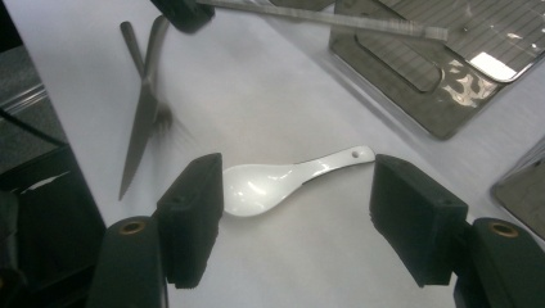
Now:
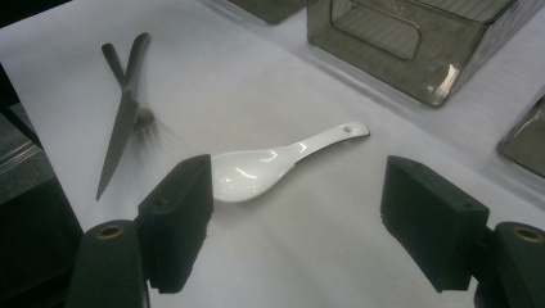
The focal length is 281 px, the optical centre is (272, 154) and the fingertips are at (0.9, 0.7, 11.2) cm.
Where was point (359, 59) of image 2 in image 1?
[376, 76]
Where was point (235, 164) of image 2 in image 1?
[247, 179]
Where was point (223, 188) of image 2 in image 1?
[234, 201]
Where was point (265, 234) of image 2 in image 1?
[268, 247]
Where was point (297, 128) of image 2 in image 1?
[308, 145]
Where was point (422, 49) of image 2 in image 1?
[440, 86]
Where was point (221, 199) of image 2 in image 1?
[231, 213]
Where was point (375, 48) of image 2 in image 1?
[396, 74]
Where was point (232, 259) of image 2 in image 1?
[237, 266]
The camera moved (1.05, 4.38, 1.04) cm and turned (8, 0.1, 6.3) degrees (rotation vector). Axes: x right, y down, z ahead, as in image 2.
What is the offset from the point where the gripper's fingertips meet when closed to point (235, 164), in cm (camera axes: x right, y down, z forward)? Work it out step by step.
Match in image 1: (247, 179)
Lens distortion: small
With the camera's turn undone = (247, 179) rotated by (-8, -0.1, -6.3) degrees = (251, 222)
Disparity in y = 222 - 164 = 58 px
Pixels from centre = 222 - 154 = 68 px
Depth = (focal length · move down - pixels from centre · move ahead) / disparity = (281 · 4.38 - 68 · 1.04) / 58 = (1230.78 - 70.72) / 58 = 1160.06 / 58 = 20.0 cm
Right of the camera = (x - centre x) · depth / focal length = (235 - 272) · 20.0 / 281 = -2.6 cm
Down from the camera = (y - centre y) · depth / focal length = (164 - 154) · 20.0 / 281 = 0.7 cm
From the fingertips = (right, down, depth) - fingertips = (-2.6, 0.7, 20.0) - (0.9, 0.7, 11.2) = (-3.5, 0.0, 8.8) cm
Would closing now pinch that exact spot? no
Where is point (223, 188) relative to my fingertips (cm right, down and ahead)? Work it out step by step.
Match in image 1: (234, 201)
Lens distortion: small
With the camera's turn undone = (234, 201) rotated by (-8, -0.1, -6.3) degrees = (240, 247)
Disparity in y = 247 - 188 = 59 px
Pixels from centre = 247 - 154 = 93 px
Depth = (focal length · move down - pixels from centre · move ahead) / disparity = (281 · 4.38 - 93 · 1.04) / 59 = (1230.78 - 96.72) / 59 = 1134.06 / 59 = 19.2 cm
Right of the camera = (x - centre x) · depth / focal length = (223 - 272) · 19.2 / 281 = -3.3 cm
Down from the camera = (y - centre y) · depth / focal length = (188 - 154) · 19.2 / 281 = 2.3 cm
From the fingertips = (right, down, depth) - fingertips = (-3.3, 2.3, 19.2) - (0.9, 0.7, 11.2) = (-4.2, 1.6, 8.0) cm
Would closing now pinch that exact spot? no
